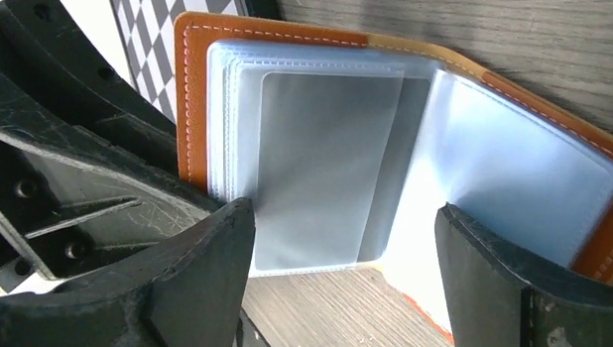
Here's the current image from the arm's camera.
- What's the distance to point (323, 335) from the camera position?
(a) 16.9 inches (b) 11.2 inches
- b
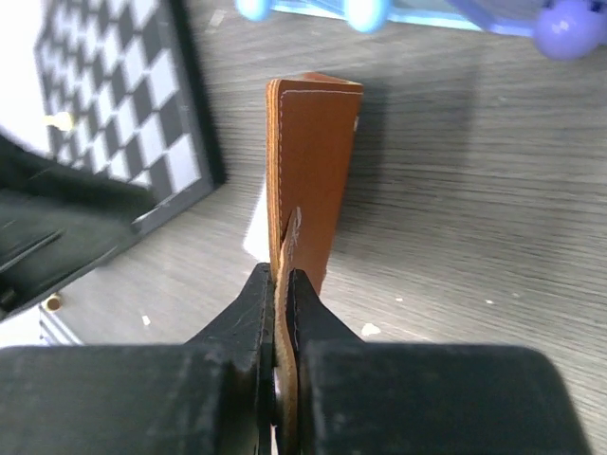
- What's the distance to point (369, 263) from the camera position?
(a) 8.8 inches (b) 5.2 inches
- a
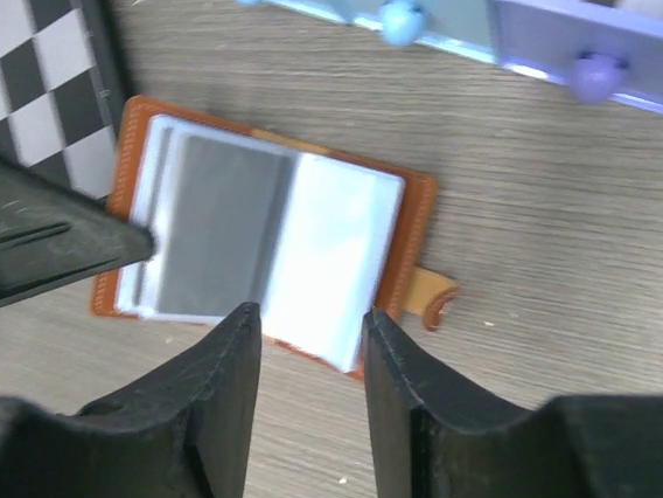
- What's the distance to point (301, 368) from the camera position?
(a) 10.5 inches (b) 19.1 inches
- a
